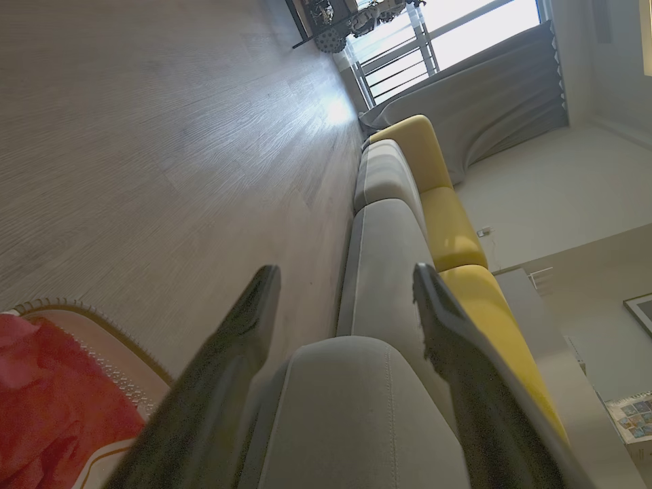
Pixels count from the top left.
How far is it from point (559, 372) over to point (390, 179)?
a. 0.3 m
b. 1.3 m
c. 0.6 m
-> b
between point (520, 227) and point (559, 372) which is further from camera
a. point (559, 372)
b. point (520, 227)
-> b
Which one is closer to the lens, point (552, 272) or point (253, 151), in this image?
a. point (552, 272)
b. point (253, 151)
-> b
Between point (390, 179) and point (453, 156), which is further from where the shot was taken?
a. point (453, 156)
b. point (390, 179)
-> a
